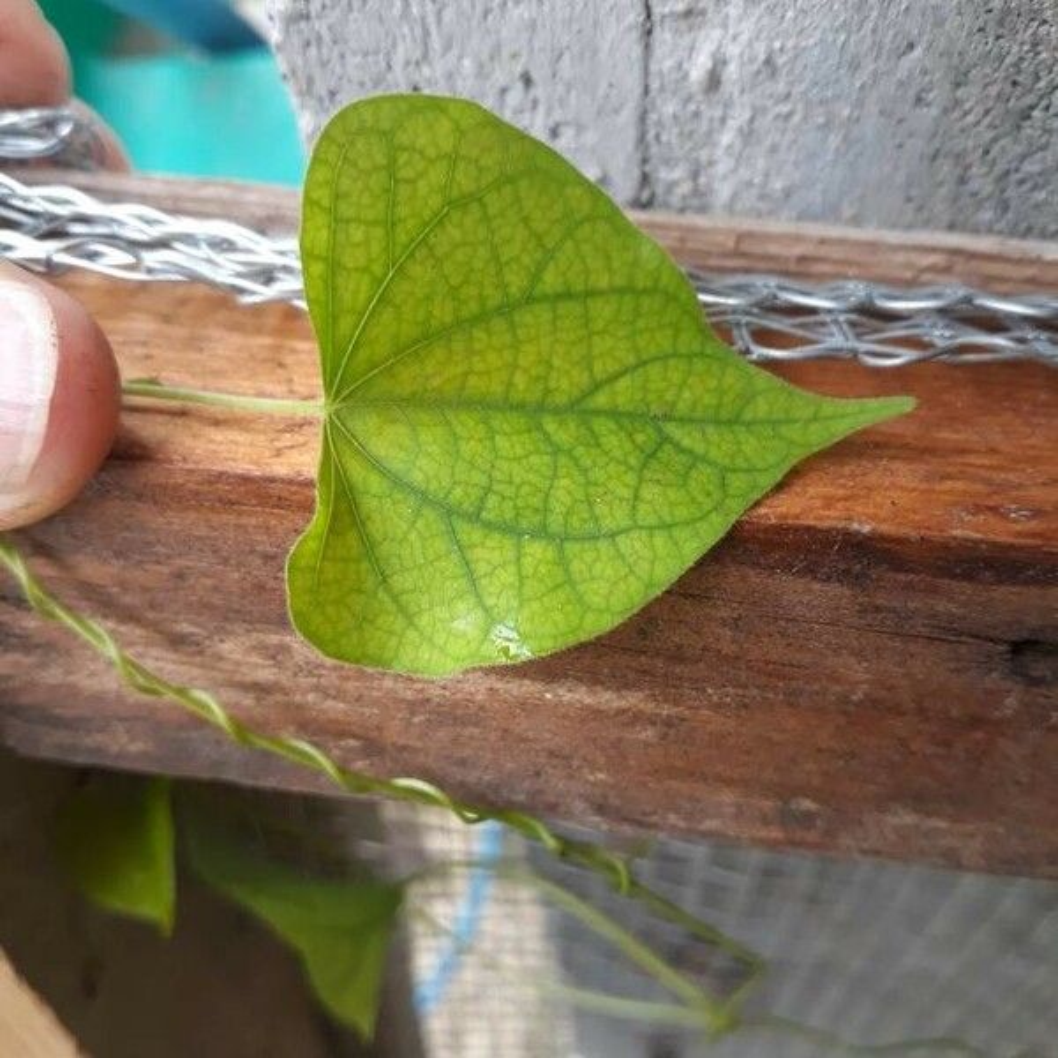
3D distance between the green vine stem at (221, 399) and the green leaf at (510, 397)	2.5 cm.
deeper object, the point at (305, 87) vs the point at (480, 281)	The point at (305, 87).
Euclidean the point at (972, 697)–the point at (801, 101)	5.5 cm.
